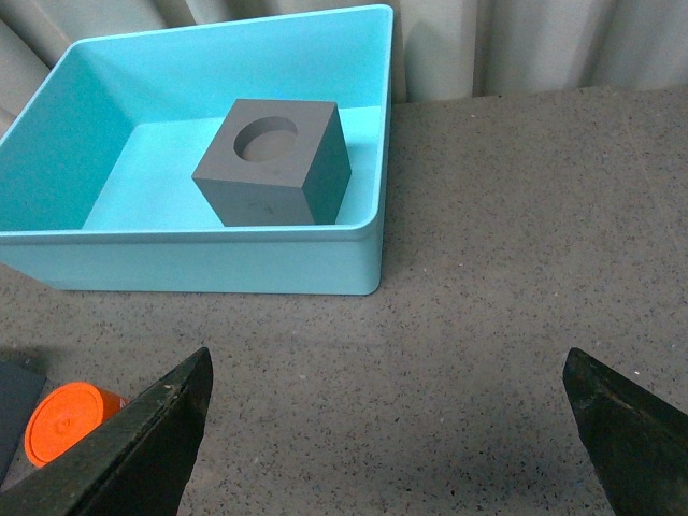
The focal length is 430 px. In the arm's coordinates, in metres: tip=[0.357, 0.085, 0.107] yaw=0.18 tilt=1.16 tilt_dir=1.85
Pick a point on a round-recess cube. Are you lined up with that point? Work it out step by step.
Round-recess cube: pixel (274, 161)
Where the gripper would land if it went straight down: (421, 489)
Gap right in the image ~ -0.082 m
Gap up in the image ~ 0.198 m
Image right, in the arm's axes = (cos(yaw), sin(yaw)) = (cos(0.18), sin(0.18)) = (0.984, 0.179)
Image up, in the arm's axes = (-sin(yaw), cos(yaw)) = (-0.179, 0.984)
Move = gap right * image right + gap up * image up = -0.082 * (0.984, 0.179) + 0.198 * (-0.179, 0.984) = (-0.116, 0.180) m
New position = tip + move = (0.357, 0.085) + (-0.116, 0.180) = (0.241, 0.265) m
Distance to move = sqrt((-0.116)**2 + 0.180**2) = 0.214 m
Lined up (within 0.02 m)? 0.214 >= 0.02, so no
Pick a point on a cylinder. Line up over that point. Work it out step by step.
Cylinder: pixel (70, 425)
Where the gripper would land if it went straight down: (421, 489)
Gap right in the image ~ -0.182 m
Gap up in the image ~ 0.021 m
Image right, in the arm's axes = (cos(yaw), sin(yaw)) = (cos(0.18), sin(0.18)) = (0.984, 0.179)
Image up, in the arm's axes = (-sin(yaw), cos(yaw)) = (-0.179, 0.984)
Move = gap right * image right + gap up * image up = -0.182 * (0.984, 0.179) + 0.021 * (-0.179, 0.984) = (-0.183, -0.012) m
New position = tip + move = (0.357, 0.085) + (-0.183, -0.012) = (0.174, 0.073) m
Distance to move = sqrt((-0.183)**2 + (-0.012)**2) = 0.183 m
Lined up already (within 0.02 m)? 0.183 >= 0.02, so no
